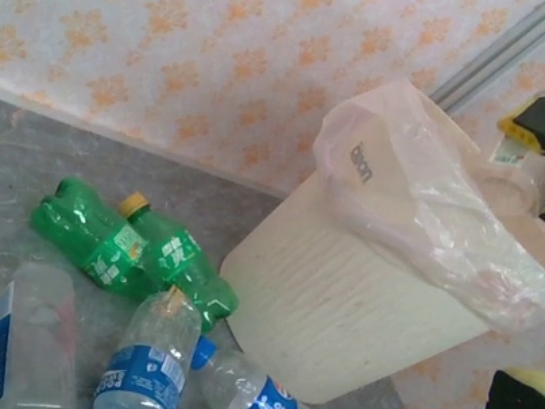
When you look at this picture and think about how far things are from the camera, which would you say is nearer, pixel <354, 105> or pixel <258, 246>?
pixel <354, 105>

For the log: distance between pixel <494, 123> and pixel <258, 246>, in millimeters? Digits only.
480

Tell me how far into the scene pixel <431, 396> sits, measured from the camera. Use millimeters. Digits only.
833

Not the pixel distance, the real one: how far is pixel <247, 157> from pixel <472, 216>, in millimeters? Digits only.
470

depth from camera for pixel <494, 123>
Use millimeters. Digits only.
867

